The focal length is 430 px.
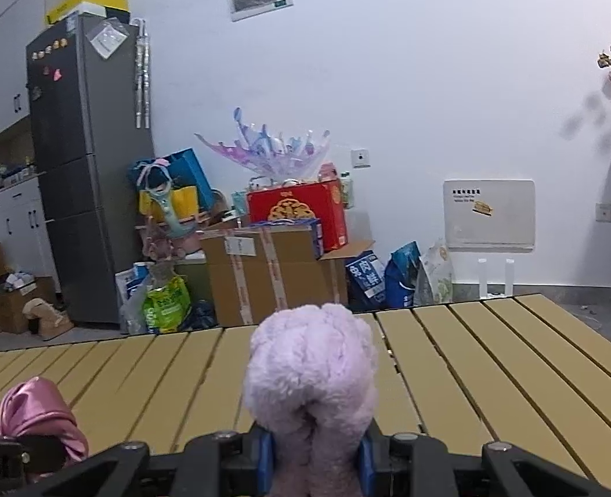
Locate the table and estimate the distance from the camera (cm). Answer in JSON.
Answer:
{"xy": [546, 390], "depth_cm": 38.1}

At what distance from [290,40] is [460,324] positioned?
6.317 ft

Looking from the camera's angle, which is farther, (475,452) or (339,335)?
(475,452)

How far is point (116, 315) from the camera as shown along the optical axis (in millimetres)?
2181

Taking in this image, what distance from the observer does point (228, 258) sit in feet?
5.682

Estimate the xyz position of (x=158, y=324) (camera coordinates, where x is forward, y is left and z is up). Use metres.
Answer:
(1.955, 0.702, -0.348)

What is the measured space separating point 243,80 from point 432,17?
1.031 m

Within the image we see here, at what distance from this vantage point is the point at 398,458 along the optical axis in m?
0.093

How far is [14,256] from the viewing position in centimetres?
285.1

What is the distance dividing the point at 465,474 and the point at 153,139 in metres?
2.687

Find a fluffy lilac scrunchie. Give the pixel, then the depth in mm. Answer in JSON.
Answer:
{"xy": [311, 378], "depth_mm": 100}

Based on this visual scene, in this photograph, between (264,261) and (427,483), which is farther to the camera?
(264,261)

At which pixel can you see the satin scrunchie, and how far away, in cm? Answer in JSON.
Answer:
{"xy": [24, 407], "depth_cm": 17.7}

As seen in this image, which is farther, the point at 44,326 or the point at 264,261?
the point at 44,326

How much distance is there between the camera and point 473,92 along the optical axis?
1.809 metres

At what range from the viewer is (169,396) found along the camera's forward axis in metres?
0.474

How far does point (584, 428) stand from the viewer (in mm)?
307

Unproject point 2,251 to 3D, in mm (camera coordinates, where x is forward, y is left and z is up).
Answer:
(2911, 2480, 81)

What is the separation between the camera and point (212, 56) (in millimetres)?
2230

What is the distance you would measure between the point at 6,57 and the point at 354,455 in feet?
11.879
